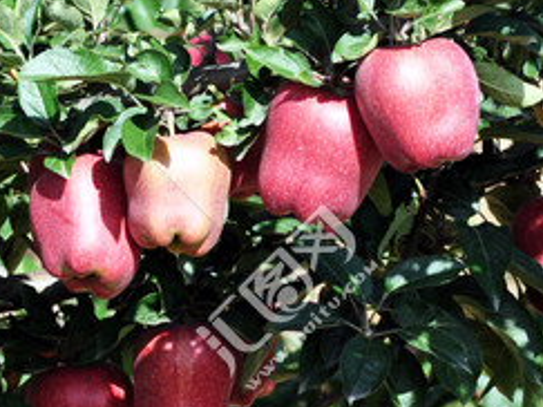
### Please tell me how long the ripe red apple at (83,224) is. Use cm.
9.5

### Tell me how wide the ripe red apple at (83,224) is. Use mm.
58

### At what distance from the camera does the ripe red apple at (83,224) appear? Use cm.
137.0

